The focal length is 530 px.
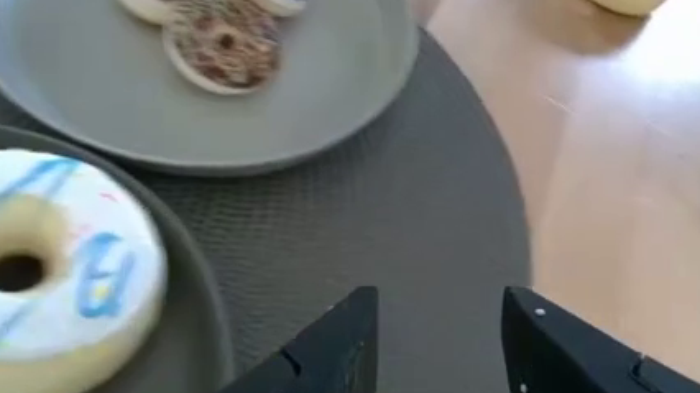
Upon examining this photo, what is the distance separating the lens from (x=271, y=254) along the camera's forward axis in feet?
0.700

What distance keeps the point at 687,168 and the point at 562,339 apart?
10.76 inches

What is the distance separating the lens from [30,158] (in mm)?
179

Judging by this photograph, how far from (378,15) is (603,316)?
0.187 meters

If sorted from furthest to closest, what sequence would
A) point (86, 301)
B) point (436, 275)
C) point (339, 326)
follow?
1. point (436, 275)
2. point (86, 301)
3. point (339, 326)

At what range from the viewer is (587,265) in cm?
24.5

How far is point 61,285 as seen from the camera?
0.517ft

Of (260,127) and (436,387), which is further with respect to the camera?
(260,127)

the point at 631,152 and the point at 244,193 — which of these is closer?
the point at 244,193

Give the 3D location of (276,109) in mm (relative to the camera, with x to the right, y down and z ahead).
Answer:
(-33, -39, 247)

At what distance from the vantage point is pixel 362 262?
0.723 feet

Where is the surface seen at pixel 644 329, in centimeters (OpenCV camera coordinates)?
(13.5, 6.1, 23.3)

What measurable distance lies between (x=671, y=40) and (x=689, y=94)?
0.163 ft

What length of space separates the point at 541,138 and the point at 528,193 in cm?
3.9

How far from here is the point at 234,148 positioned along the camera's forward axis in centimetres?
23.0

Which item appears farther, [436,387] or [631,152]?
[631,152]

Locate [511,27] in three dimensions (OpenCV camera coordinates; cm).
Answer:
(9.9, -10.3, 32.5)

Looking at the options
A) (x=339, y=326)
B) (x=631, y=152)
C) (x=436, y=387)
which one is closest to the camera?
(x=339, y=326)

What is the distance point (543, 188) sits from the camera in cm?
26.3

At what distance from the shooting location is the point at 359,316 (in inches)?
3.45

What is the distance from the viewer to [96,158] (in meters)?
0.198

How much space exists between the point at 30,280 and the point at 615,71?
324mm

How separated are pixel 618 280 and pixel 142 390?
0.209 metres
